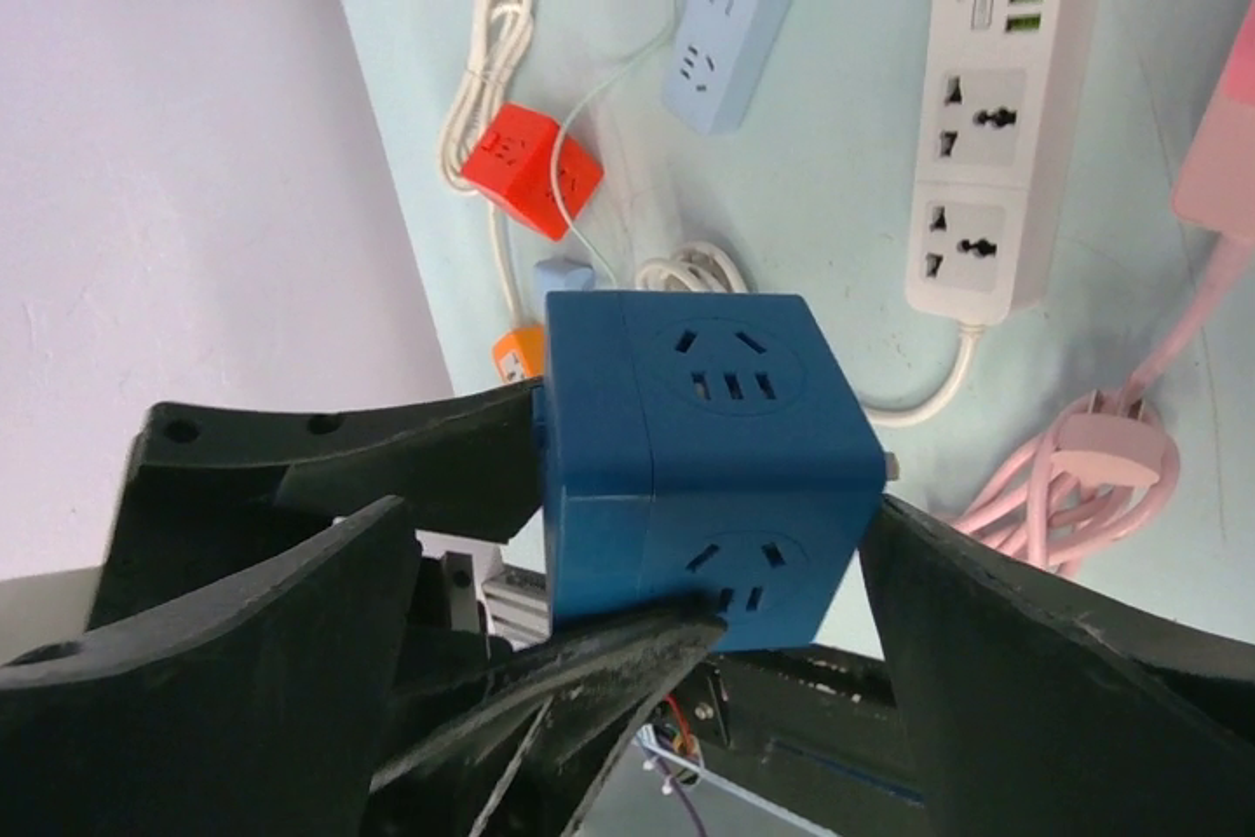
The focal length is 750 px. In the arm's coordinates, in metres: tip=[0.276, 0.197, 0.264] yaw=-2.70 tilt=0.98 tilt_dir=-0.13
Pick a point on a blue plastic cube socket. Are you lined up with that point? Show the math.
Blue plastic cube socket: at (713, 461)
Going straight down, the gripper lands at: (1139, 303)
Gap right in the image ≈ 0.019 m, after correcting for the viewing angle (in raw pixels, the point is left of the landing spot)
Gap up in the image ≈ 0.017 m, after correcting for the viewing angle (in raw pixels, the point is below the landing spot)
Image right, in the arm's axes = (cos(yaw), sin(yaw)) = (cos(-2.70), sin(-2.70)) = (-0.904, -0.427)
Image up, in the arm's axes = (-sin(yaw), cos(yaw)) = (0.427, -0.904)
Move = gap right · image right + gap up · image up = 0.019 · (-0.904, -0.427) + 0.017 · (0.427, -0.904) = (-0.010, -0.023) m
New position = tip + move = (0.276, 0.197) + (-0.010, -0.023) = (0.266, 0.174) m
Length of the move = √((-0.010)² + (-0.023)²) = 0.025 m
Lined up (within 0.02 m)? 0.025 ≥ 0.02, so no
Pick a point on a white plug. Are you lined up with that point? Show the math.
White plug: at (1006, 44)
Going straight down, the gripper lands at: (1139, 303)
Gap right in the image ≈ -0.055 m
Gap up in the image ≈ 0.092 m
Image right, in the arm's axes = (cos(yaw), sin(yaw)) = (cos(-2.70), sin(-2.70)) = (-0.904, -0.427)
Image up, in the arm's axes = (-sin(yaw), cos(yaw)) = (0.427, -0.904)
Move = gap right · image right + gap up · image up = -0.055 · (-0.904, -0.427) + 0.092 · (0.427, -0.904) = (0.089, -0.060) m
New position = tip + move = (0.276, 0.197) + (0.089, -0.060) = (0.365, 0.137) m
Length of the move = √(0.089² + (-0.060)²) = 0.107 m
Lined up (within 0.02 m)? 0.107 ≥ 0.02, so no
